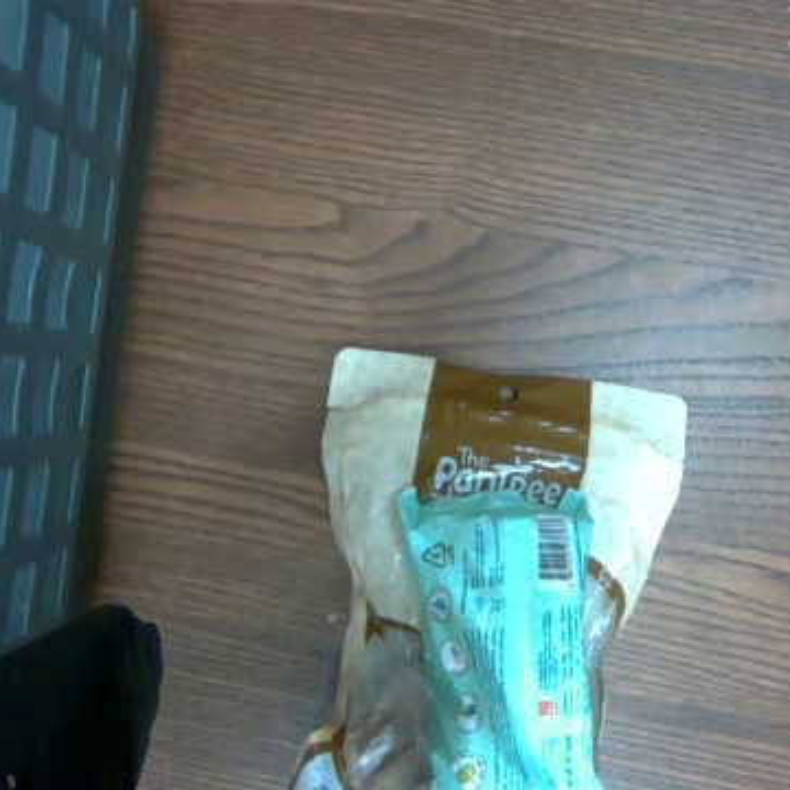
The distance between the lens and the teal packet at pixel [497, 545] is 266 millimetres.
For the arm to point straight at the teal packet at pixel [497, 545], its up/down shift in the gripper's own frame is 95 millimetres down.
